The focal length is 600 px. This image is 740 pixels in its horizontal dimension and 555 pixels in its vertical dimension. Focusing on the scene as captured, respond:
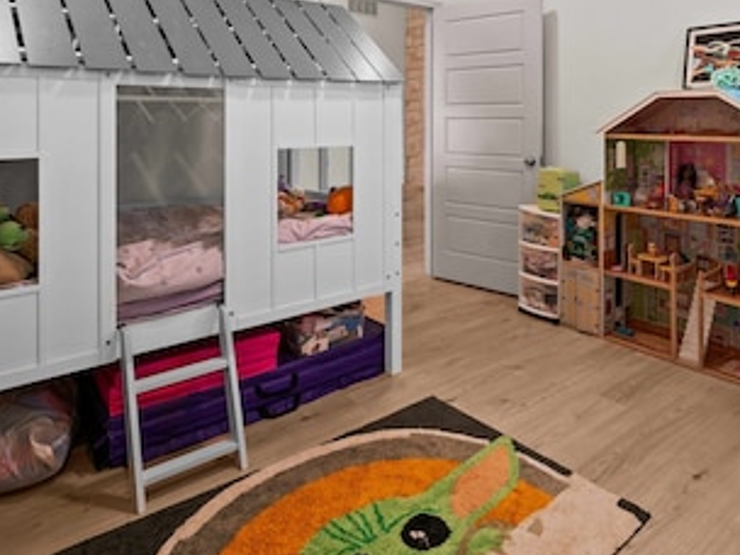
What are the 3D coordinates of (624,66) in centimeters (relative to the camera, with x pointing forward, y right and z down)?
(357, 164, -135)

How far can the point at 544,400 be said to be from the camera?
2782mm

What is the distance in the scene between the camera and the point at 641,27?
3.44 meters

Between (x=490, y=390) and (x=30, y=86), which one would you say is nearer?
(x=30, y=86)

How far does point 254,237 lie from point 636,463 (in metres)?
1.75

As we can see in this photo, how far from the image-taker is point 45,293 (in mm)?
2209

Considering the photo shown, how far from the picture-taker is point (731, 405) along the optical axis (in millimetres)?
2650

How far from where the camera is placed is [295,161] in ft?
8.84

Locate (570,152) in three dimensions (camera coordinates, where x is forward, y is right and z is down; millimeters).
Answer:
(3984, 1414, -882)

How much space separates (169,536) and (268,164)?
1.38 m

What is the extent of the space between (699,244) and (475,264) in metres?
1.73

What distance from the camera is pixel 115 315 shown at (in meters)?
2.36

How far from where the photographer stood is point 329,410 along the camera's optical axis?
2.81 metres

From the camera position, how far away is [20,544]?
208cm

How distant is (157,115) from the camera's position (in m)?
2.97

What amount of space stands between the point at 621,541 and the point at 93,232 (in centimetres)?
203

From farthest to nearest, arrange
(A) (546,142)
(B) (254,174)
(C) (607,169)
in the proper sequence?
(A) (546,142) → (C) (607,169) → (B) (254,174)

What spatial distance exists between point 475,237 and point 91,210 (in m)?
2.96

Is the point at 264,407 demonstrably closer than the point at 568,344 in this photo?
Yes

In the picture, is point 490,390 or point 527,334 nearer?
point 490,390

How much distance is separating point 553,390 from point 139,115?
233 centimetres

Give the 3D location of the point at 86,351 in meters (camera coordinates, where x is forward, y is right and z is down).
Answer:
(2.31, -0.97, 0.24)

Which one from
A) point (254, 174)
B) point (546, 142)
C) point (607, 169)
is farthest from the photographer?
point (546, 142)
